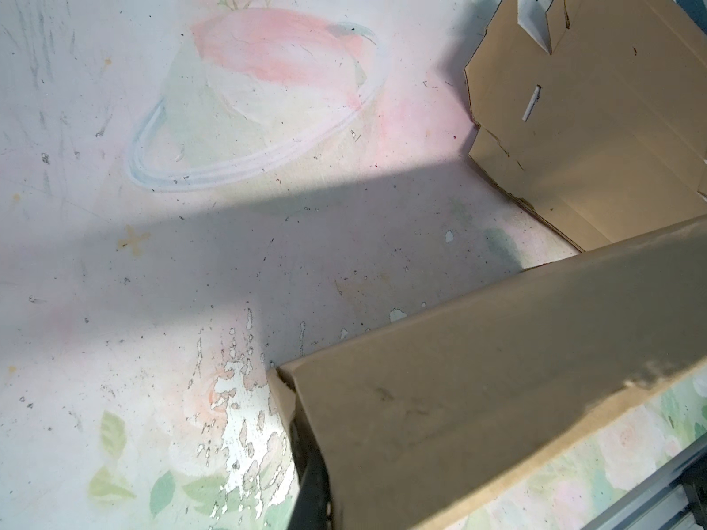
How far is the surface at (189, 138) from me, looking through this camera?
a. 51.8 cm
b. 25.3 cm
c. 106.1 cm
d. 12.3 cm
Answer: b
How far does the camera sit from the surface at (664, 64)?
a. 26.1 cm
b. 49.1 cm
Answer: b
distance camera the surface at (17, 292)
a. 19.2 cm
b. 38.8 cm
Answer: a
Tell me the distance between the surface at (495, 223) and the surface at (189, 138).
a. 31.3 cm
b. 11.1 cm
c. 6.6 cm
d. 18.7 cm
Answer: a
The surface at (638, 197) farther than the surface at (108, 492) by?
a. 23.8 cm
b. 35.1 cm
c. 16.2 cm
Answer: a
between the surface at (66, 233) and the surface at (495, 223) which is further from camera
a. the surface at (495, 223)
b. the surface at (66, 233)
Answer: a
